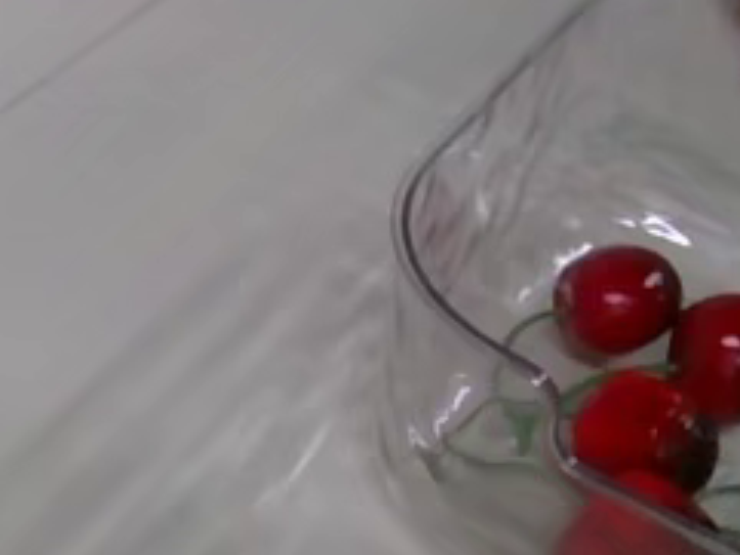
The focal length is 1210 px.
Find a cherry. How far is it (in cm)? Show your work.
Position in the image: (735, 348)
Endpoints: (738, 295), (738, 421)
Span in pixels = 421 - 295 = 126 px
Real span ~ 3.0 cm
Depth = focal length * real span / span in pixels = 1210 * 3.0 / 126 = 28.8 cm
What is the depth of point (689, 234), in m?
0.338
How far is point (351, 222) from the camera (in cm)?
34.0
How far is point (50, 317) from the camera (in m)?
0.313
